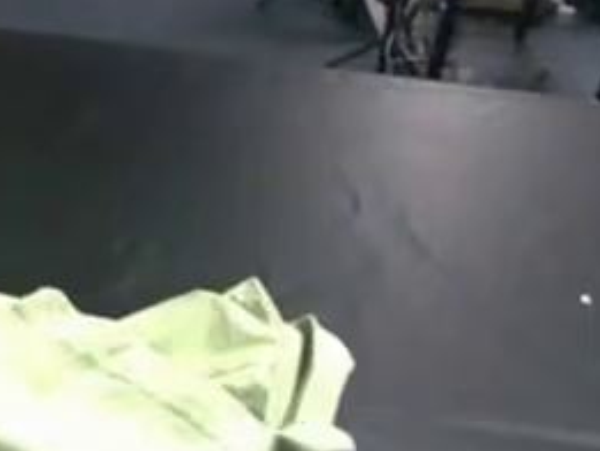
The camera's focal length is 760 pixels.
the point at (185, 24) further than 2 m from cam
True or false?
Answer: true
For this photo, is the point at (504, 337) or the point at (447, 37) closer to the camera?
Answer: the point at (504, 337)
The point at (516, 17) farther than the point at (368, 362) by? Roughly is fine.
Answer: 3.2 m
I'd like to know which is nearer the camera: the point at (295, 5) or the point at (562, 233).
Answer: the point at (562, 233)
